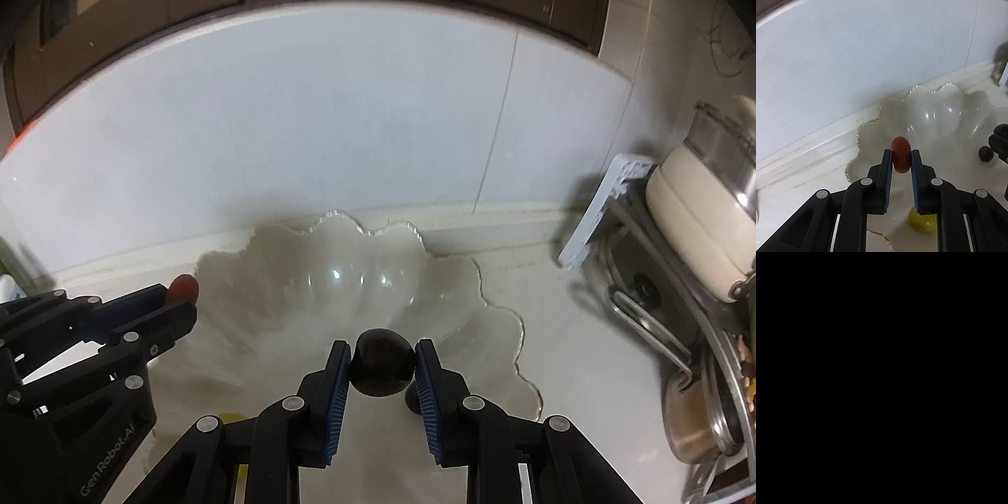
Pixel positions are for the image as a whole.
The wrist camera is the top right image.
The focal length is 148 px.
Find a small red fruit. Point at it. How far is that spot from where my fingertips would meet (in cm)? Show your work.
Where the fingertips would meet: at (901, 154), depth ≈ 13.1 cm
Small red fruit: at (900, 157), depth ≈ 11.8 cm
Ahead = object depth − fingertip depth = 11.8 − 13.1 = -1.3 cm
Right of the fingertips ≈ 0.0 cm
Down from the fingertips ≈ 0.0 cm
Total distance = √(ahead² + right² + down²) = √((-1.3)² + 0.0² + 0.0²) = 1.3 cm
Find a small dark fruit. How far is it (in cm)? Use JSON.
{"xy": [985, 154], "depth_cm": 21.0}
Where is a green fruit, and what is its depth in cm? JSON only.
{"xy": [922, 221], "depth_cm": 14.0}
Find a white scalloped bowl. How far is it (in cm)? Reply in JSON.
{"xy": [936, 107], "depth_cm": 26.0}
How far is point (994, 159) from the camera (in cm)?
21.5
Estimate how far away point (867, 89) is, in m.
0.218
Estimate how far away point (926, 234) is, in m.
0.148
